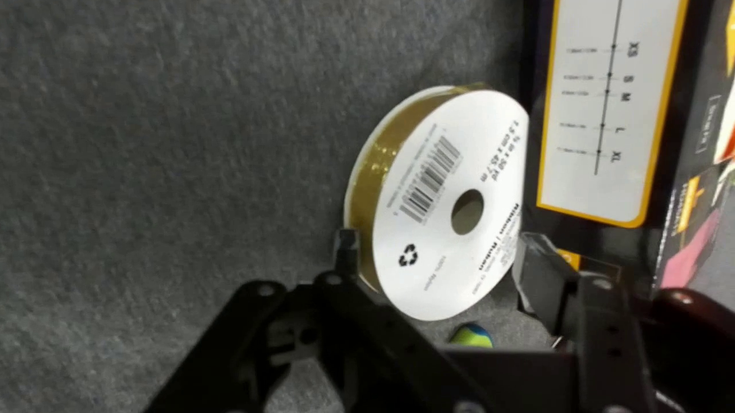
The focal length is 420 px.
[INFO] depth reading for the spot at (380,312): 9.9 cm
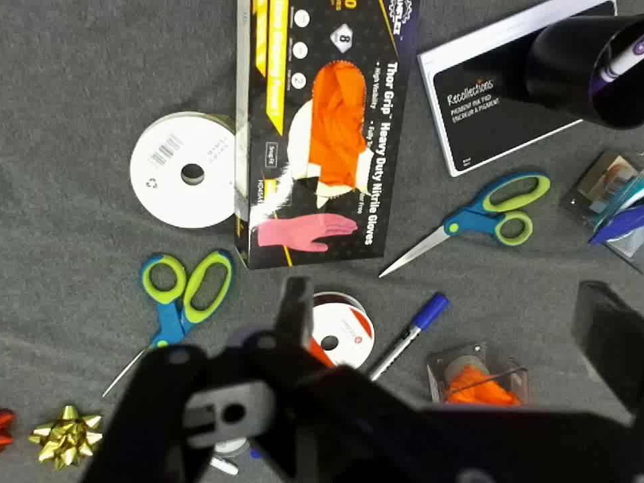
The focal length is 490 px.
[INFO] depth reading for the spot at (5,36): 39.0 cm
